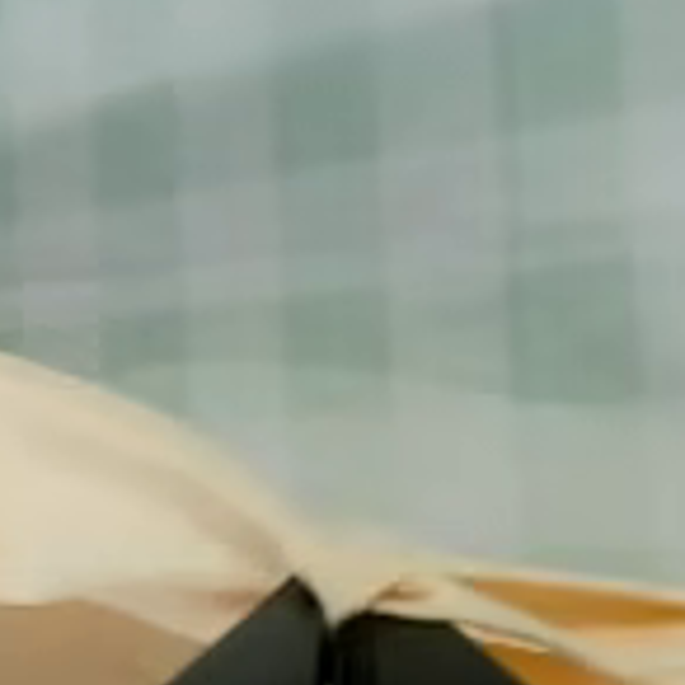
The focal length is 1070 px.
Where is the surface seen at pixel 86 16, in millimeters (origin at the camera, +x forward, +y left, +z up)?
(397, 94, 120)

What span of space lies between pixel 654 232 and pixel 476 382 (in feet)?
0.219

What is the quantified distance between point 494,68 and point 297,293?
93mm

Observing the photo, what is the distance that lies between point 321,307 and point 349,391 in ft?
0.096

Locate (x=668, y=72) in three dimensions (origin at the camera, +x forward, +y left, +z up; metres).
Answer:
(0.302, -0.090, 0.075)

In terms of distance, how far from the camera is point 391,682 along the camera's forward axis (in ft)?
0.468

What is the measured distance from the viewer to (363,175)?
0.343m

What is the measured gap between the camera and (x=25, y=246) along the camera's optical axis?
1.347 ft

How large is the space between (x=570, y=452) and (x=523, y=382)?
25 mm

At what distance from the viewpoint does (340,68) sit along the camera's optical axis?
13.75 inches

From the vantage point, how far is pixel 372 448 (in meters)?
0.336

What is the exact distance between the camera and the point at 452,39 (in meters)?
0.331

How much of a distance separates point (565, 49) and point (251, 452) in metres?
0.160

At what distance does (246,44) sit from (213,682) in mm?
272

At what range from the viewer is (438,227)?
331mm

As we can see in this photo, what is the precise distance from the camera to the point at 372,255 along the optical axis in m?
0.341

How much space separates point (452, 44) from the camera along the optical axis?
33.1cm

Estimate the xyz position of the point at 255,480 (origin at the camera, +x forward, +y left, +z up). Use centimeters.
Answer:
(35.8, 2.9, -4.6)
